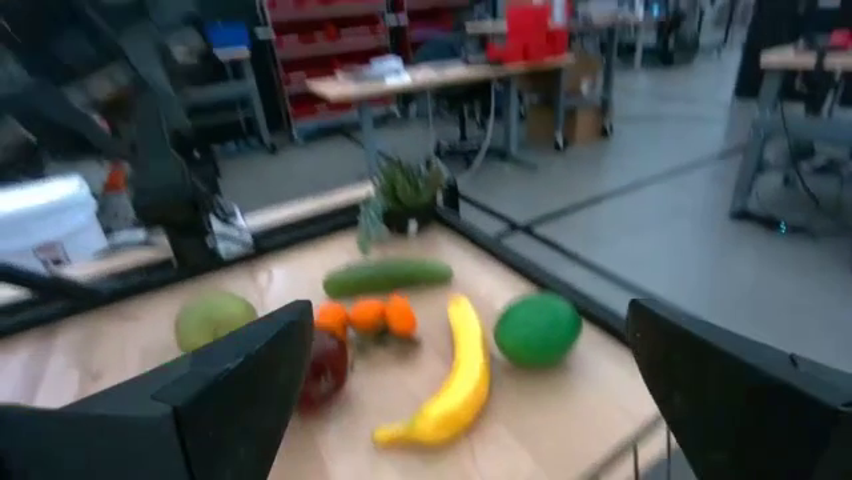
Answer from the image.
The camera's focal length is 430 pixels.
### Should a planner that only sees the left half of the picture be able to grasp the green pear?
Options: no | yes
yes

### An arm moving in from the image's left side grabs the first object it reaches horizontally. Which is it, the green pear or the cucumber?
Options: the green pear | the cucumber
the green pear

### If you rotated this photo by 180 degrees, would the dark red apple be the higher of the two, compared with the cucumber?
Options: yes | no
yes

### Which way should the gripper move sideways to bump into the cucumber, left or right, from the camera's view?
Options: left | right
left

